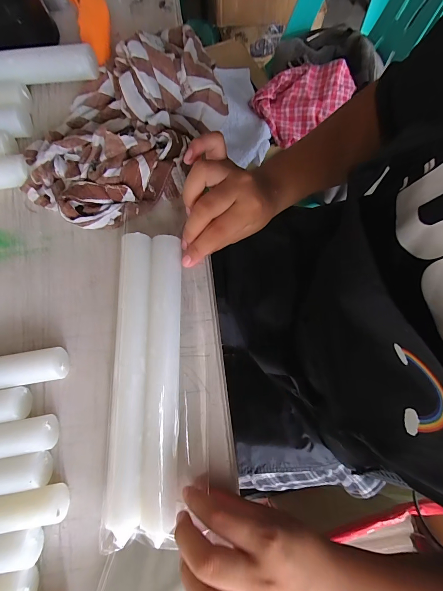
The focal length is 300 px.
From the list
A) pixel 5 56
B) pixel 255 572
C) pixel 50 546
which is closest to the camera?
pixel 255 572

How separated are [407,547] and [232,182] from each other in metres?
0.536

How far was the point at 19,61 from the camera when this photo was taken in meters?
0.300

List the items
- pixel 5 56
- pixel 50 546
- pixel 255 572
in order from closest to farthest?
pixel 255 572 < pixel 50 546 < pixel 5 56

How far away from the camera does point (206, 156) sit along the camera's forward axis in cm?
26.6

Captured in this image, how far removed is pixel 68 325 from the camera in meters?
0.290

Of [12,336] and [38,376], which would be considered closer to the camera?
[38,376]

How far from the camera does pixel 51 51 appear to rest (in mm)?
297

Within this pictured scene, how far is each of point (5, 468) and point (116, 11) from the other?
490 mm

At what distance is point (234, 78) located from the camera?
613 mm

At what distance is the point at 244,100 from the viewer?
60.3 centimetres

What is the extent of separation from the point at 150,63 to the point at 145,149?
7.6cm

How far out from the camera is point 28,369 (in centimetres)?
26.2

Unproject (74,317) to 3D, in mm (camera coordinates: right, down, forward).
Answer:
(-146, 23, 292)

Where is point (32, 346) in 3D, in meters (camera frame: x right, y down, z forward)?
(-0.186, 0.051, 0.289)

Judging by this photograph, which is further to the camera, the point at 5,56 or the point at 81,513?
the point at 5,56

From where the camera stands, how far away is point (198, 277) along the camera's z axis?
0.304 metres

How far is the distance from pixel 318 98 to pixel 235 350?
0.478 meters

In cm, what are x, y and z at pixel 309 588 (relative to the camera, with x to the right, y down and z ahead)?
(6.2, 20.7, 20.5)

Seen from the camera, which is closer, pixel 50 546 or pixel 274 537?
pixel 274 537

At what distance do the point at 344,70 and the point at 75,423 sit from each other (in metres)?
0.695

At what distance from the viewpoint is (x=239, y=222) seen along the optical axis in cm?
26.4

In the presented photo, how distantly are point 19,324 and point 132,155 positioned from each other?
20.3 centimetres
